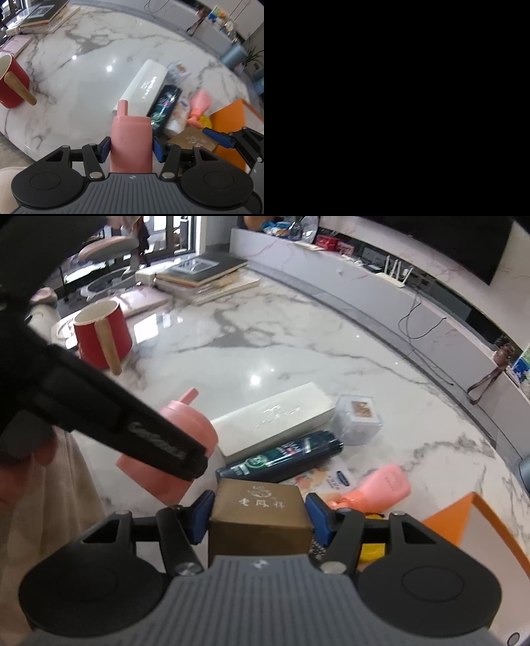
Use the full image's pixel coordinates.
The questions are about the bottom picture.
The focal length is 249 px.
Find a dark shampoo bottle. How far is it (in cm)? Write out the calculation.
Location: (282, 456)
Edge pixels: (275, 447), (287, 479)
Apparent span = sqrt((287 - 275)**2 + (479 - 447)**2) = 34 px
True span ~ 3.6 cm
Depth = focal length * true span / apparent span = 249 * 3.6 / 34 = 26.4 cm
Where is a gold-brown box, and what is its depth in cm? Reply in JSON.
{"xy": [260, 520], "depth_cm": 11.8}
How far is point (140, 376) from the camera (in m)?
0.337
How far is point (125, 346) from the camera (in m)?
0.339
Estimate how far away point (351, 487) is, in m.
0.270
